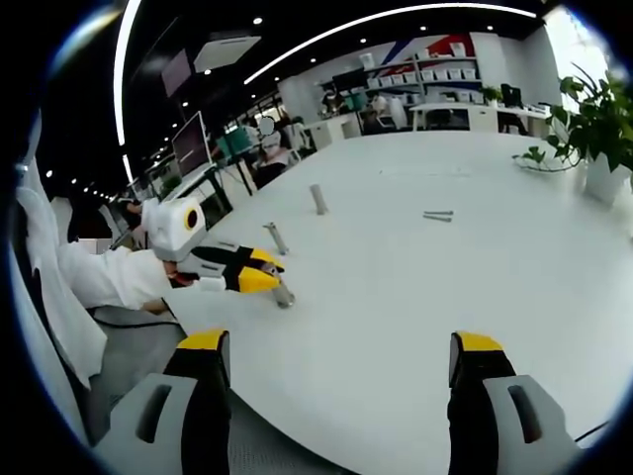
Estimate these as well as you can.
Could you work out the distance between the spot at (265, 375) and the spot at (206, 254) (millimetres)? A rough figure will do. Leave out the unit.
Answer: 166
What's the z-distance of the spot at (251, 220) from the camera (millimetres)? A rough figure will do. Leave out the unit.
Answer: 564
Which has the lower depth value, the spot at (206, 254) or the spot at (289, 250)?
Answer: spot at (206, 254)
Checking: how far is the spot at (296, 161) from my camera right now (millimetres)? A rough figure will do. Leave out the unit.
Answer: 2635
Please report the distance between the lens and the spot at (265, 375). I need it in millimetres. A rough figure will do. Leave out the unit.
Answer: 195
